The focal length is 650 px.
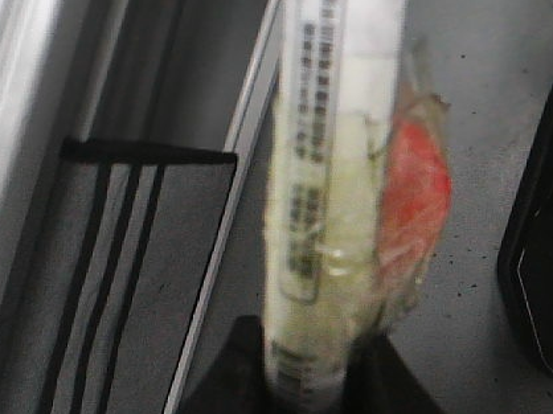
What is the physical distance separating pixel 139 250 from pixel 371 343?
0.388 m

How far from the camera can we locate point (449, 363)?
3.340ft

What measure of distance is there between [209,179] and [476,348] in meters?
0.620

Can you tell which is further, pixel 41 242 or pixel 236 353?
pixel 41 242

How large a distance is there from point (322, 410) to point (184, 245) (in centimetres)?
47.7

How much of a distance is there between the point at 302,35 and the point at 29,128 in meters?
0.215

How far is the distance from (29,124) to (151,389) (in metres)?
0.394

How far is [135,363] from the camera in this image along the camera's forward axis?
531 mm

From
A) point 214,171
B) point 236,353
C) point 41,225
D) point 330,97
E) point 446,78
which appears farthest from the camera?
point 446,78

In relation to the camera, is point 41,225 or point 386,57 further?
point 41,225

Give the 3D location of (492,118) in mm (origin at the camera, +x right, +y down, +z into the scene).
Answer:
(335, -137, 994)

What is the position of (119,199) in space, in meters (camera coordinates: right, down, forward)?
(-0.098, -0.005, 0.417)

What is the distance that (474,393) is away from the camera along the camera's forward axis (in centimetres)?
101.0

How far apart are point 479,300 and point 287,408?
0.974 m

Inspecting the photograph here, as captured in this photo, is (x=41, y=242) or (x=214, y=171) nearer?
(x=41, y=242)

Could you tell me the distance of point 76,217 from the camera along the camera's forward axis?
1.248 feet

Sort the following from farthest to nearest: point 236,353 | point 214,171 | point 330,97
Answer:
point 214,171, point 236,353, point 330,97

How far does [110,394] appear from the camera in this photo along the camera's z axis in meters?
0.500

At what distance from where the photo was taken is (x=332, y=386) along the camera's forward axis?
89 millimetres

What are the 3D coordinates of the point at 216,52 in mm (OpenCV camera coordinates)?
(-98, -254, 1067)

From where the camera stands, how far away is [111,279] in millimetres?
441

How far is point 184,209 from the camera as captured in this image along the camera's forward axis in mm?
533

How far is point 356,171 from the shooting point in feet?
0.237
